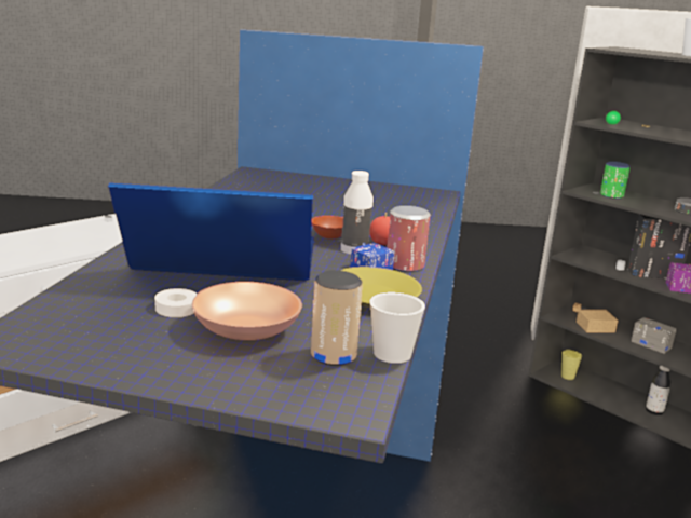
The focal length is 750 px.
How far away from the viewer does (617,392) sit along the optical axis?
2786 millimetres

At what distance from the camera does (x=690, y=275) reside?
2.432 meters

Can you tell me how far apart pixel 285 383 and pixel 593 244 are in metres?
2.080

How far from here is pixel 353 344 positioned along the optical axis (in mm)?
1058

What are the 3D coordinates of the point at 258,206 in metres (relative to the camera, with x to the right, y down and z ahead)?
(-0.141, -0.085, 1.206)

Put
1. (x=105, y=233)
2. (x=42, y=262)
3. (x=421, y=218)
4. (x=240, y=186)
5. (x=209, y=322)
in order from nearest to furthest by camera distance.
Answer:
(x=209, y=322)
(x=421, y=218)
(x=240, y=186)
(x=42, y=262)
(x=105, y=233)

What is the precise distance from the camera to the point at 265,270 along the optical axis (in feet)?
4.361

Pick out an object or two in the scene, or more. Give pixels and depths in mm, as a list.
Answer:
- bowl (328,227): 1616 mm
- cup (395,327): 1051 mm
- can (408,237): 1398 mm

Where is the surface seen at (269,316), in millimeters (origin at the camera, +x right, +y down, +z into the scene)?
(-121, 91, 1180)

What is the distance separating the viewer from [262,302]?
1.201 meters

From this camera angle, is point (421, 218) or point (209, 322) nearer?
point (209, 322)

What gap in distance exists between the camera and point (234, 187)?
191.2cm

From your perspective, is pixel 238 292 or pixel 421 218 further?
pixel 421 218

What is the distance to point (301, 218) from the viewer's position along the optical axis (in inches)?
48.19

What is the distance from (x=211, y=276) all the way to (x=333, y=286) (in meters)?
0.389

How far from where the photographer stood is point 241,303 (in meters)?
1.198

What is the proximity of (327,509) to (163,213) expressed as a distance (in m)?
1.159

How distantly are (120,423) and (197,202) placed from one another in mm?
1401
